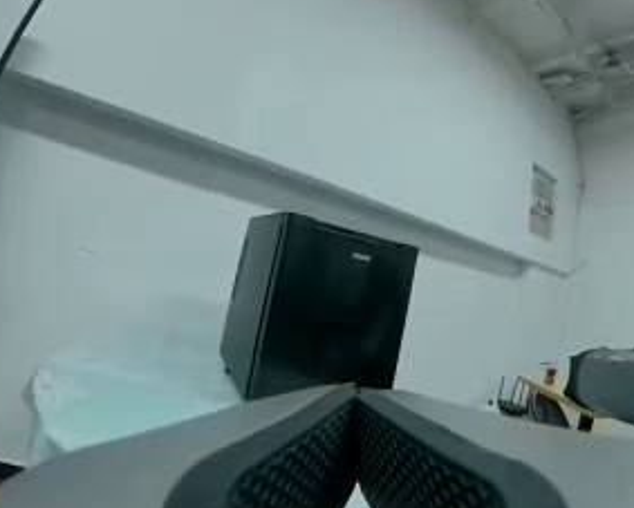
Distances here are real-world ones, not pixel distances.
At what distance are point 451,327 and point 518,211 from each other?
3.048 ft

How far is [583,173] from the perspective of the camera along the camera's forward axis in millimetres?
2481

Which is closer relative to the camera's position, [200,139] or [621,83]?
[200,139]

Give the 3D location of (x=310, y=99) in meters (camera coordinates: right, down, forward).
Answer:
(-0.038, -0.634, 1.305)

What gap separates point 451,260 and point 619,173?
195.8cm

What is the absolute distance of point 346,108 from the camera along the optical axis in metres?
1.385

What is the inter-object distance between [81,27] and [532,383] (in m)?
2.458

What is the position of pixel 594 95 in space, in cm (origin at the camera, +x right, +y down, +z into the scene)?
(238.5, -134.5, 214.2)

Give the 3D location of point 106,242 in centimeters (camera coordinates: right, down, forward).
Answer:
(-75.1, -2.7, 113.3)

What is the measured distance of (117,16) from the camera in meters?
0.947

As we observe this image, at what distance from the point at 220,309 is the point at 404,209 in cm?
92.9

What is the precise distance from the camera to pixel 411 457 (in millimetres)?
81

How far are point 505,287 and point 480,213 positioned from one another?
2.285ft

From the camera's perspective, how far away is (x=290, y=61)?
4.114 ft

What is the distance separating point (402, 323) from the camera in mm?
921

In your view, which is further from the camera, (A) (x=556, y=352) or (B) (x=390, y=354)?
(A) (x=556, y=352)

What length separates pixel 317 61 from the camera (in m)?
1.308

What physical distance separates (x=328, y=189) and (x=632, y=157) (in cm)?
275.4

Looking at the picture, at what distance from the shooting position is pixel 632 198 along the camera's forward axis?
2.075m

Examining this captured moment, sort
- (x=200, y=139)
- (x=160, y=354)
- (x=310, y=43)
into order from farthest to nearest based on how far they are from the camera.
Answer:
1. (x=310, y=43)
2. (x=200, y=139)
3. (x=160, y=354)

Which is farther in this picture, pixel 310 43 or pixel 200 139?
pixel 310 43

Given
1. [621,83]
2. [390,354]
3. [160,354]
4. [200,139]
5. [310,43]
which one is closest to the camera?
[390,354]

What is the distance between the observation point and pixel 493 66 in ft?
6.222
